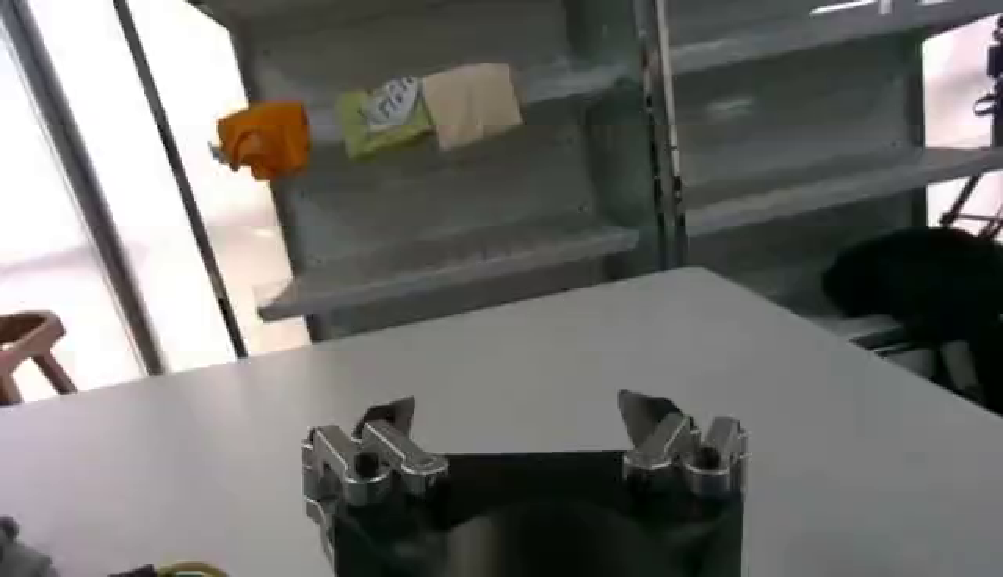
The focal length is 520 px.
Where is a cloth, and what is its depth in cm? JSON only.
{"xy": [467, 93], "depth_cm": 110.7}
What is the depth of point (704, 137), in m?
1.534
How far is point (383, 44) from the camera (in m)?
1.431
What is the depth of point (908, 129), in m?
1.565
